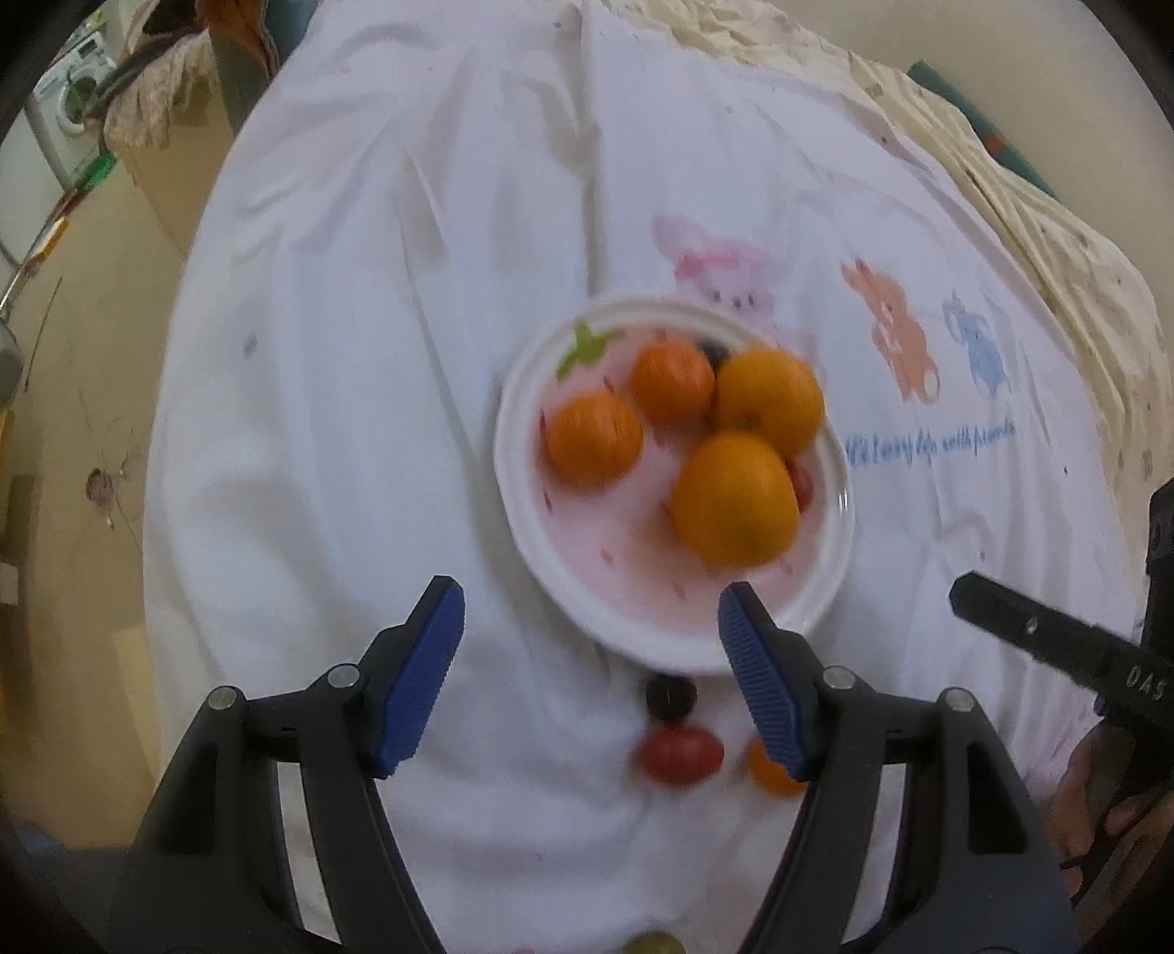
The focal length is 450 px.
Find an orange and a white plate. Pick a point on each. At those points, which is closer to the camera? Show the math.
Orange: at (735, 508), depth ≈ 17.5 cm
White plate: at (609, 558), depth ≈ 20.6 cm
Compare the depths: 17.5 < 20.6
Answer: orange
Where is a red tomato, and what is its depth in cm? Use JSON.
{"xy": [679, 756], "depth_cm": 16.5}
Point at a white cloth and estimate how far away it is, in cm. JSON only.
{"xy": [442, 177], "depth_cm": 23.6}
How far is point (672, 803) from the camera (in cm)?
17.0
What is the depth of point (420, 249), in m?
0.22
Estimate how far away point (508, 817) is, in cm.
14.7
